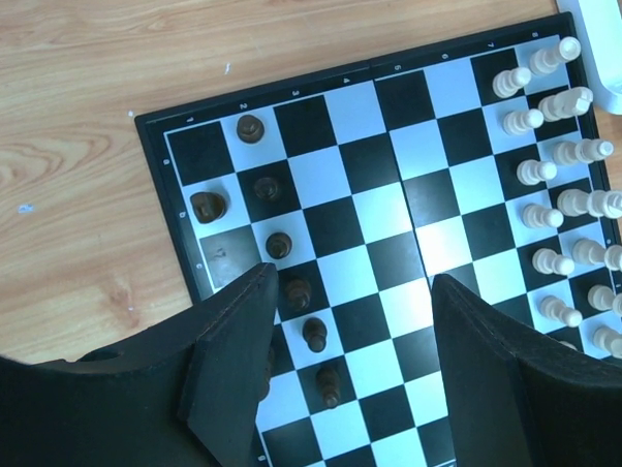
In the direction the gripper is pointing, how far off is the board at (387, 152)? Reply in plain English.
Around 13.1 cm forward.
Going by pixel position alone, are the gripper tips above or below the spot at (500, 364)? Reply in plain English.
In the camera image, the gripper tips are above the spot at (500, 364).
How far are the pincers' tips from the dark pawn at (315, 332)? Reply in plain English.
The fingertips are 13.2 cm from the dark pawn at (315, 332).
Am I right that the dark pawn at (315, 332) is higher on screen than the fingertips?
No.
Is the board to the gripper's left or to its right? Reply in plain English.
Looks like right.
